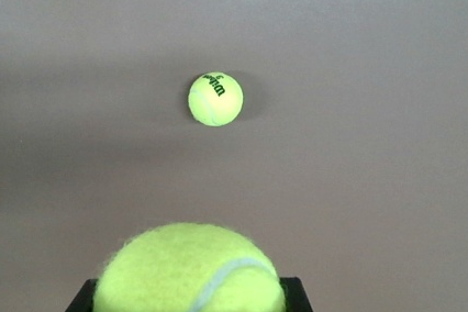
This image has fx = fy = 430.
Planning a pinch grasp on the yellow-green tennis ball at (x=214, y=93): how wide is it?
=> 67 mm
